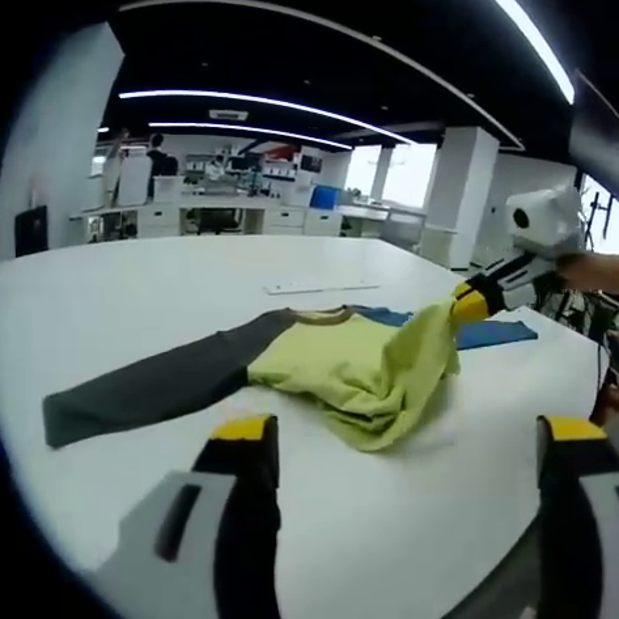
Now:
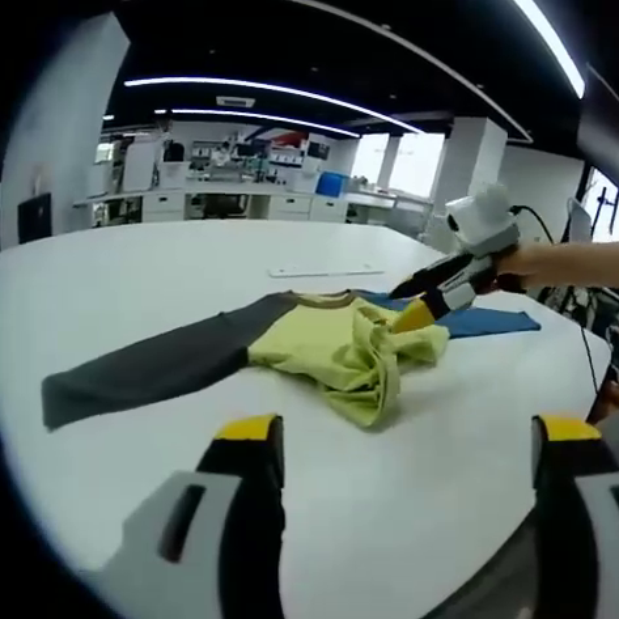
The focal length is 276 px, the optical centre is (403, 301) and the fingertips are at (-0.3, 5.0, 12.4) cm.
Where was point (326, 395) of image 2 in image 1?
[328, 414]
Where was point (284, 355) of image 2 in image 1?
[284, 374]
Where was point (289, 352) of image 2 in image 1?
[289, 371]
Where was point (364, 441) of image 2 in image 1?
[368, 462]
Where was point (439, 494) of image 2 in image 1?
[443, 509]
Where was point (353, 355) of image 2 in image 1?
[354, 372]
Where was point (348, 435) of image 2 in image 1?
[351, 455]
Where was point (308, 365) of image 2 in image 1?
[308, 384]
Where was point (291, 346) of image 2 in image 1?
[291, 364]
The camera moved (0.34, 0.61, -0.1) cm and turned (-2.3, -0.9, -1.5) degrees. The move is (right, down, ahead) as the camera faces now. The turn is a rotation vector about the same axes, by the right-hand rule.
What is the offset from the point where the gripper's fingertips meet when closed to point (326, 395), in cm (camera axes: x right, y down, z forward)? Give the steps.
In image 1: (328, 414)
Lens distortion: small
With the camera's turn undone = (328, 414) rotated by (2.3, 0.9, 1.5) degrees = (331, 399)
Parallax in x = 331 - 326 = 5 px, too small to triangulate
Depth: about 27.8 cm
Right of the camera: about -8.4 cm
Down from the camera: about 10.1 cm
From the fingertips = (right, down, depth) - fingertips = (-8.4, 10.1, 27.8) - (-0.3, 5.0, 12.4) = (-8.1, 5.1, 15.4) cm
Between the fingers? no
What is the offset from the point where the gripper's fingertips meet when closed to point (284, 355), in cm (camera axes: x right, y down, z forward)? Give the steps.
In image 1: (284, 374)
Lens distortion: too large to triangulate
Depth: about 29.4 cm
Right of the camera: about -13.8 cm
Down from the camera: about 6.2 cm
From the fingertips = (right, down, depth) - fingertips = (-13.8, 6.2, 29.4) - (-0.3, 5.0, 12.4) = (-13.5, 1.2, 17.0) cm
Between the fingers? no
